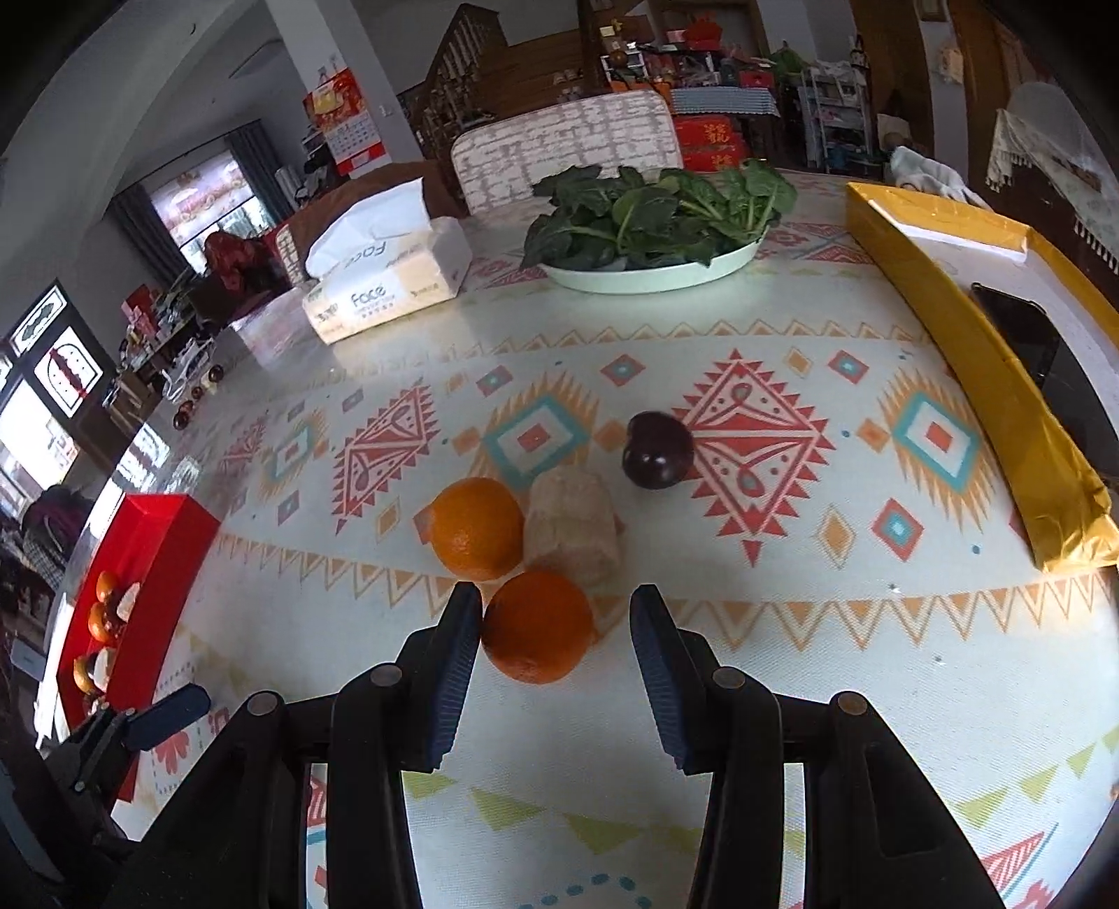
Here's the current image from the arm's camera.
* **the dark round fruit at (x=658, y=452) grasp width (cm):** 2.4
